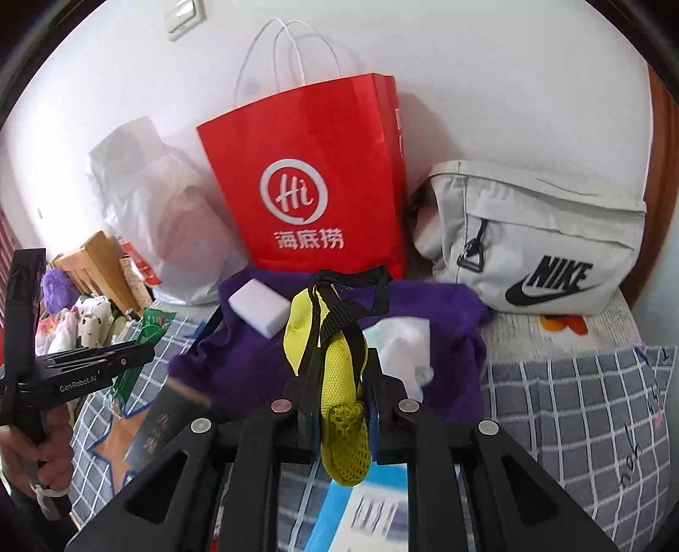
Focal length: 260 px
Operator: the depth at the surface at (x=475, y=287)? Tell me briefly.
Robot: Around 28.4 centimetres.
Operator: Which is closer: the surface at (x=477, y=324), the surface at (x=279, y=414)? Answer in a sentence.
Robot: The surface at (x=279, y=414) is closer to the camera.
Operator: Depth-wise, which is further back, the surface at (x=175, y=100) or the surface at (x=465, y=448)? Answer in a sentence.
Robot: The surface at (x=175, y=100) sits farther back.
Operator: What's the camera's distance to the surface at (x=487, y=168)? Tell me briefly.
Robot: 22.3 centimetres from the camera.
